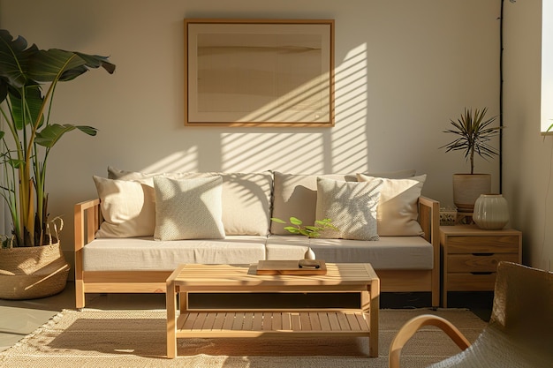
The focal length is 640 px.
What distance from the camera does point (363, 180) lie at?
4660 mm

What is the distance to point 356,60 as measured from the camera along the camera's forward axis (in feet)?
16.6

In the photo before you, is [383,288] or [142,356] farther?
[383,288]

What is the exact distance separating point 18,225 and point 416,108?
310 centimetres

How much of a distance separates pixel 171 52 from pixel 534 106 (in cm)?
272

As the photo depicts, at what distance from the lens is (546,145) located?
419 centimetres

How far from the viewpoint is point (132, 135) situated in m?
5.08

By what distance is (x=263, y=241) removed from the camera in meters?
4.30

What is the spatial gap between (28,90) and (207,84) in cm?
131

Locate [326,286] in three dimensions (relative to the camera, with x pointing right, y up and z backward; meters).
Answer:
(0.25, -0.51, -3.18)

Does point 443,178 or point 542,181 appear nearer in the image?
point 542,181

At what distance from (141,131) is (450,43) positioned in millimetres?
2528

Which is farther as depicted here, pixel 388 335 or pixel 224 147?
pixel 224 147

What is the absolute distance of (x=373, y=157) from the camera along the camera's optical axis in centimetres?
509

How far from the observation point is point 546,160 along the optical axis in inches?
165

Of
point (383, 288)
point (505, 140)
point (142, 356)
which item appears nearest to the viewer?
point (142, 356)

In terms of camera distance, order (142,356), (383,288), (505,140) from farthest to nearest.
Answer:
(505,140) > (383,288) > (142,356)

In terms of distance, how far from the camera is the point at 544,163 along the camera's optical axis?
422 centimetres

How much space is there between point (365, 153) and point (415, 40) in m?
0.97

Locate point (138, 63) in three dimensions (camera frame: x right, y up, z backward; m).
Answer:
(-1.09, 0.95, -5.06)

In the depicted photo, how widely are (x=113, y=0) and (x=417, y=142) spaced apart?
2.64 metres

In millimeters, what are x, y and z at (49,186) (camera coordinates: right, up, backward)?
(-1812, -21, -5117)

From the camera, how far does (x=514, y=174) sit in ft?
15.7
